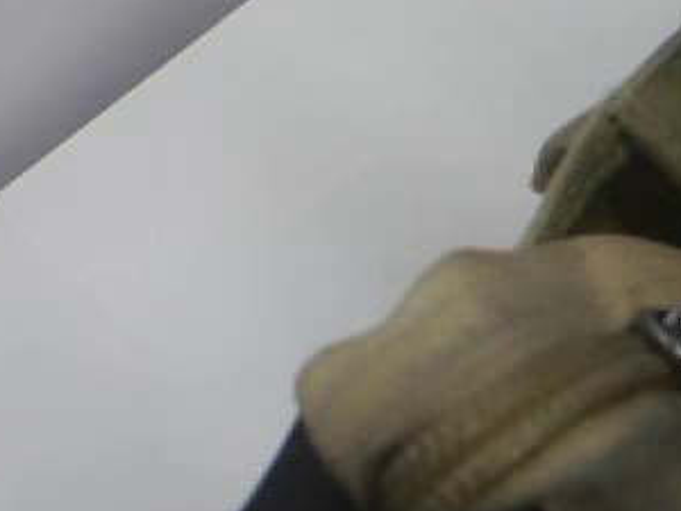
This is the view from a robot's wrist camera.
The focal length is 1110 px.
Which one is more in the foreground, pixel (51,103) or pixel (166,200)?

pixel (166,200)

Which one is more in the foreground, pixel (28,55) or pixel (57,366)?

pixel (57,366)

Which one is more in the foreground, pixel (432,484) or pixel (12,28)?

pixel (432,484)

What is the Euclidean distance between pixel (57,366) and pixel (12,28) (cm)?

16.1

